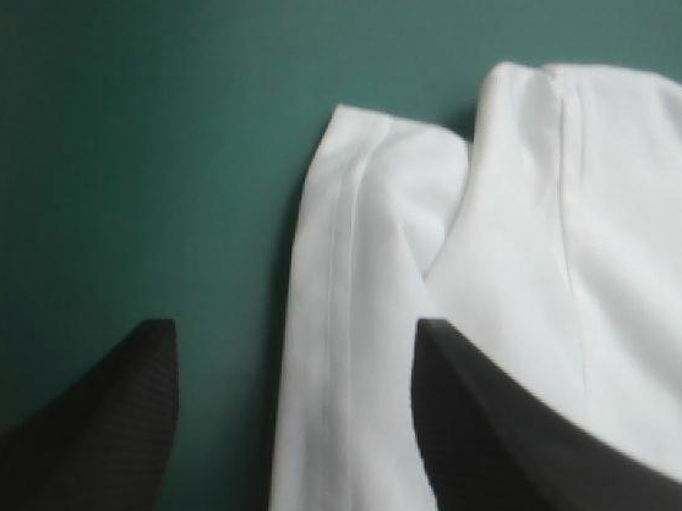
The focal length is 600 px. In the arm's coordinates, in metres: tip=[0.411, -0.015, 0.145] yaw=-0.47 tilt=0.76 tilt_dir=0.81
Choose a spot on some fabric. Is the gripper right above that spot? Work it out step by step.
Fabric: at (539, 237)
Where the gripper would land: (238, 387)
Offset right in the picture ≈ 0.116 m
Offset up in the picture ≈ 0.054 m
Picture right, in the arm's axes = (cos(yaw), sin(yaw)) = (cos(-0.47), sin(-0.47)) = (0.892, -0.453)
Picture up, in the arm's axes = (-sin(yaw), cos(yaw)) = (0.453, 0.892)
Move = offset right · picture right + offset up · picture up = 0.116 · (0.892, -0.453) + 0.054 · (0.453, 0.892) = (0.128, -0.004) m
New position = tip + move = (0.411, -0.015) + (0.128, -0.004) = (0.539, -0.019) m
Length of the move = √(0.128² + (-0.004)²) = 0.128 m
Lined up (within 0.02 m)? 0.128 ≥ 0.02, so no
